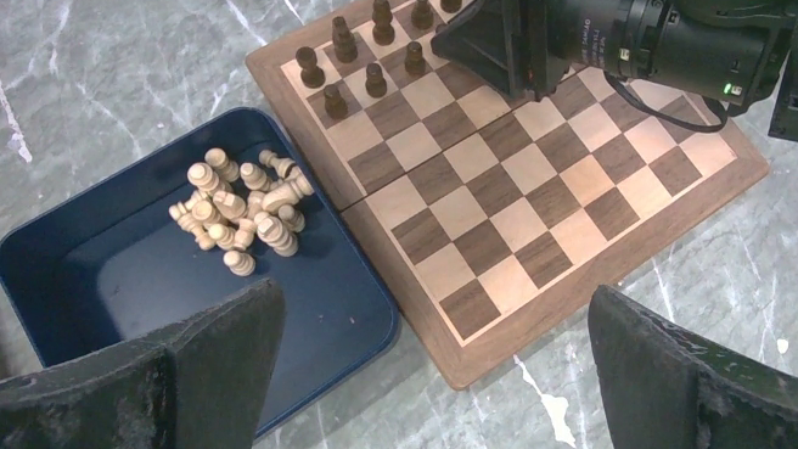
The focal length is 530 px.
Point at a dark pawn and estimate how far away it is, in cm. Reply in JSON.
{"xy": [312, 76], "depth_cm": 37.8}
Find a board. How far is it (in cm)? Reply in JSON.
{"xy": [509, 200], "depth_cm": 37.2}
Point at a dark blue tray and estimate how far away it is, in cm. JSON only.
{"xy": [107, 274], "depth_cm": 36.3}
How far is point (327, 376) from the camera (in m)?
0.353
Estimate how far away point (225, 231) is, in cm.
35.4
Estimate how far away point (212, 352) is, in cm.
10.5
